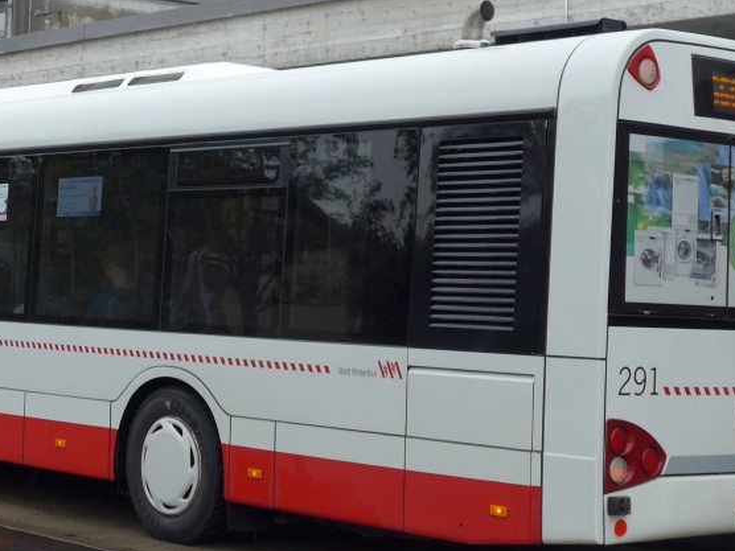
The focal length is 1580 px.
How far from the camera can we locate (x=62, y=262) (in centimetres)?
1101

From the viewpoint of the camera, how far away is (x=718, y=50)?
8.35 metres

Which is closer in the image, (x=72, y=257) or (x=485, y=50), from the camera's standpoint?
(x=485, y=50)

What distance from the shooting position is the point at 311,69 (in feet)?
31.3

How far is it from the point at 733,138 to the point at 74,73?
37.7ft

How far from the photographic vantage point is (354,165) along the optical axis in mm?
9030

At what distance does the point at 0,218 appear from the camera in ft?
38.0

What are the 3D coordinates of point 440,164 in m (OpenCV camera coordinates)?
(0.40, -0.60, 8.59)

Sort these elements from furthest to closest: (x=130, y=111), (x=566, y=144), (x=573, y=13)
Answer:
(x=573, y=13) > (x=130, y=111) > (x=566, y=144)

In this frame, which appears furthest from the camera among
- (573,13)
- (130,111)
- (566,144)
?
(573,13)

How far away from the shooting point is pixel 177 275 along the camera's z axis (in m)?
10.0

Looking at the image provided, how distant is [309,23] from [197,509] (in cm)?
662

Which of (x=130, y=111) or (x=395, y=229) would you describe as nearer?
(x=395, y=229)

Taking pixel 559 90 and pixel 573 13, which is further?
pixel 573 13

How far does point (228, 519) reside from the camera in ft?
32.7

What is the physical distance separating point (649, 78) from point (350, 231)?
196 cm

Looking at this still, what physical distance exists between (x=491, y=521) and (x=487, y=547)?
7.56 ft

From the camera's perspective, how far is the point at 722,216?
8.28 meters

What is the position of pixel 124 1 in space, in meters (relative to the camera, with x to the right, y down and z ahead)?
(-4.66, -5.26, 29.95)

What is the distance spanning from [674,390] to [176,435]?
133 inches

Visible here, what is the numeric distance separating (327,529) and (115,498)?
2128 mm

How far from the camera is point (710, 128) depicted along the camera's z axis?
8261mm

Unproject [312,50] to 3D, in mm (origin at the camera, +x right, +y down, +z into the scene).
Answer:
(-529, -2172, 15183)
